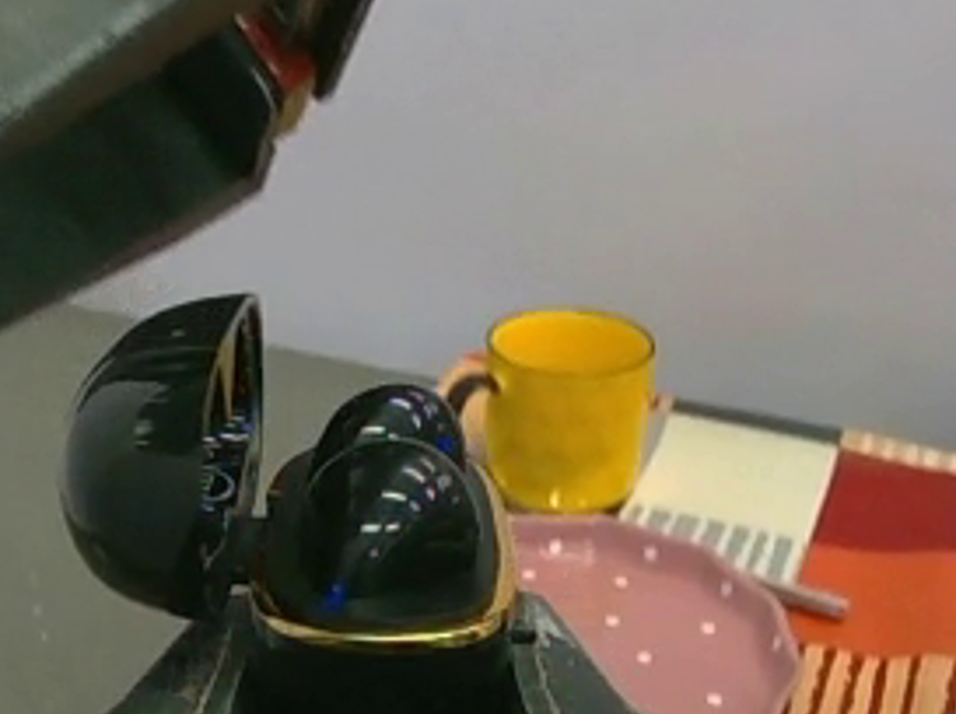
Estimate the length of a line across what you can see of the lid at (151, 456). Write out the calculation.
Physical size ~ 1.8 cm
Opposite edges: (64, 456), (260, 456)
Size in the image = 260 - 64 = 196 px
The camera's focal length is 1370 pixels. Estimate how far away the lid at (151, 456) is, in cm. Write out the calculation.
Distance from the camera = focal length * physical size / size in the image = 1370 * 1.8 / 196 = 12.6 cm
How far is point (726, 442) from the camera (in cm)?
78.8
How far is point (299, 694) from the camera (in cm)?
11.8
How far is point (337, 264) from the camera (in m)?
0.953
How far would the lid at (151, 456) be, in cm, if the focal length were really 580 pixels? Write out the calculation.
Distance from the camera = focal length * physical size / size in the image = 580 * 1.8 / 196 = 5.3 cm
